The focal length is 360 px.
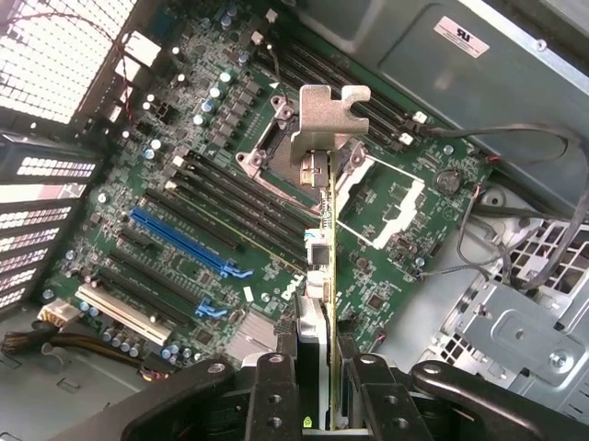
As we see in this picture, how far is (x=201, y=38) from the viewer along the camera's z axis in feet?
0.974

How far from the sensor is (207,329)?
325 millimetres

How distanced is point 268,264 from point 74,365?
175 millimetres

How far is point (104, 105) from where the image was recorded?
11.26 inches

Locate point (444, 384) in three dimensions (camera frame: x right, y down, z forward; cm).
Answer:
(4.1, 4.3, 9.7)

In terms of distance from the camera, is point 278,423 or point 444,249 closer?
point 278,423

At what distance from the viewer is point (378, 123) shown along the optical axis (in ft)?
1.002

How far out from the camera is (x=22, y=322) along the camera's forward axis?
11.75 inches

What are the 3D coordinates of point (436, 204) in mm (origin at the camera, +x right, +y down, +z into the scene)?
(126, -18, 319)

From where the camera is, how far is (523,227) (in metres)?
0.338

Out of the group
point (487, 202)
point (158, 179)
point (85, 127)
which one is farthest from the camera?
point (487, 202)

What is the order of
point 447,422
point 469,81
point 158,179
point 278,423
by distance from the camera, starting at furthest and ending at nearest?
point 158,179
point 469,81
point 447,422
point 278,423

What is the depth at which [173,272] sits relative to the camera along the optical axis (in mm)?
319

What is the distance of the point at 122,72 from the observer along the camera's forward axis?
0.893ft

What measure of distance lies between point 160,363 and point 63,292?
0.106 meters

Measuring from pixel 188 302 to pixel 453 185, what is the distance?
254mm

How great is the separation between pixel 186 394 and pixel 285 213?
230 mm

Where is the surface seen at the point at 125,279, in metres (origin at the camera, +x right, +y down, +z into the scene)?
(-0.148, 0.048, 0.317)

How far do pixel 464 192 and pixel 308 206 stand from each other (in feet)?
0.453

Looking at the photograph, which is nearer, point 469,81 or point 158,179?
point 469,81

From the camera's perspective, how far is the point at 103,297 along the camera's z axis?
0.310m

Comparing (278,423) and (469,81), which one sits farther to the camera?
(469,81)

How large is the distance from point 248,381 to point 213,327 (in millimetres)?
233
